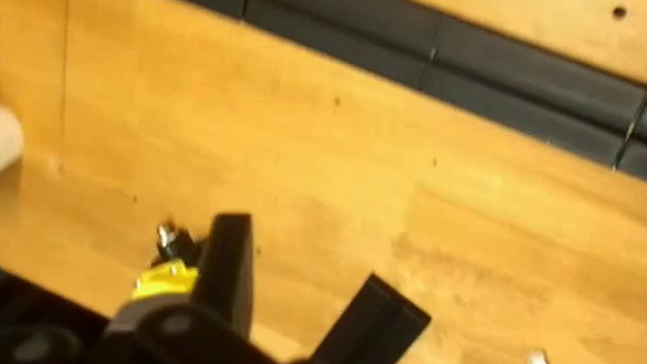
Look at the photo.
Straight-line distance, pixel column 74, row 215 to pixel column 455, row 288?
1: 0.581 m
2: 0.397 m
2
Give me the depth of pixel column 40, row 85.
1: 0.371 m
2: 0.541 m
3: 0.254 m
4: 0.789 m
4
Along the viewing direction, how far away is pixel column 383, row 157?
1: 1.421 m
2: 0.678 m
2
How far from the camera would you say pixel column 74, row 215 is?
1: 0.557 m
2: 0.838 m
2
